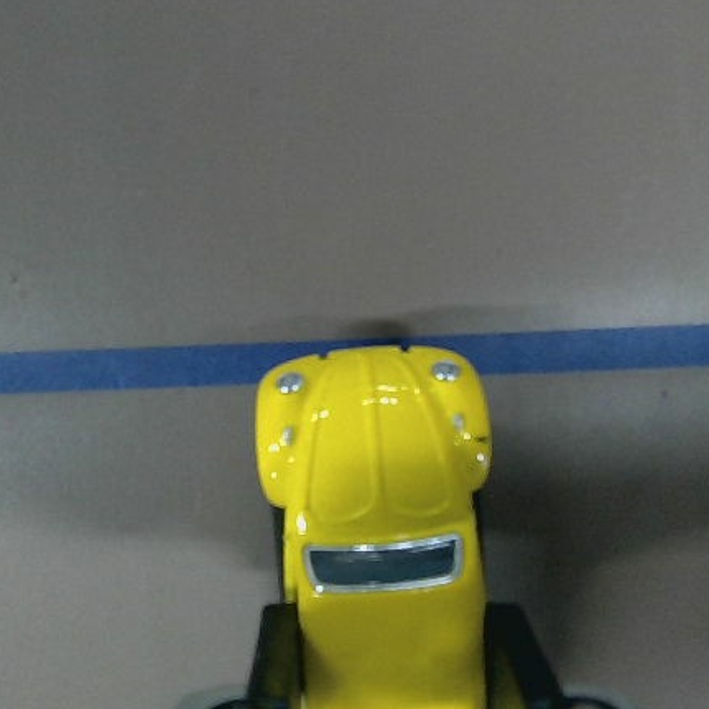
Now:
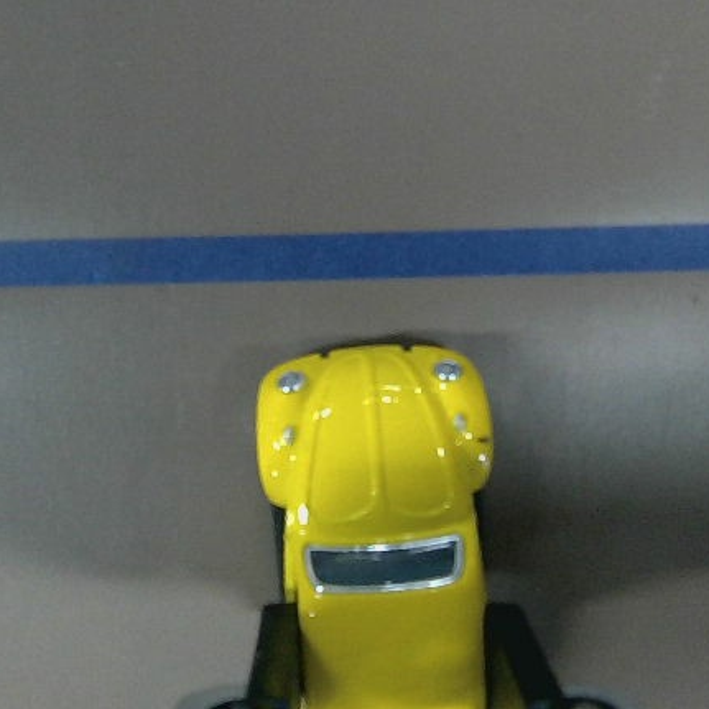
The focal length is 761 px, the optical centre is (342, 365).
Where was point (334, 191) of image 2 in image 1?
[334, 303]
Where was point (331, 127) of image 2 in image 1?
[330, 246]
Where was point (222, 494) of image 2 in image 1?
[238, 573]
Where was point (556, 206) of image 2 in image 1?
[536, 312]
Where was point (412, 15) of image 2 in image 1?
[401, 145]
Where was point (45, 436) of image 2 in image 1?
[77, 523]
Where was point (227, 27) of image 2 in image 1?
[234, 159]
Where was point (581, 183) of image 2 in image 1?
[558, 291]
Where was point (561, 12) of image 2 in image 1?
[537, 139]
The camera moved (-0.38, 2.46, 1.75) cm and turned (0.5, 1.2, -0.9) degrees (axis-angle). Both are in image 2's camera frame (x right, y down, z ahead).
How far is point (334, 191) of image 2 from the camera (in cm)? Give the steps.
Same point in image 1: (334, 303)
Lens distortion: small
With the camera's turn undone = (334, 303) rotated by (-0.5, -1.2, 0.9) degrees = (319, 309)
Parallax in y = 309 - 191 = 118 px
Pixels from centre = 309 - 365 = -56 px
Depth = (focal length * move down - pixels from centre * move ahead) / parallax = (761 * 2.46 - (-56) * 1.75) / 118 = (1872.06 - (-98)) / 118 = 1970.06 / 118 = 16.7 cm
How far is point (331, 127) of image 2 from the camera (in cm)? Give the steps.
Same point in image 1: (330, 246)
Lens distortion: small
With the camera's turn undone = (330, 246) rotated by (-0.5, -1.2, 0.9) degrees = (316, 252)
Parallax in y = 252 - 127 = 125 px
Pixels from centre = 252 - 365 = -113 px
Depth = (focal length * move down - pixels from centre * move ahead) / parallax = (761 * 2.46 - (-113) * 1.75) / 125 = (1872.06 - (-197.75)) / 125 = 2069.81 / 125 = 16.6 cm
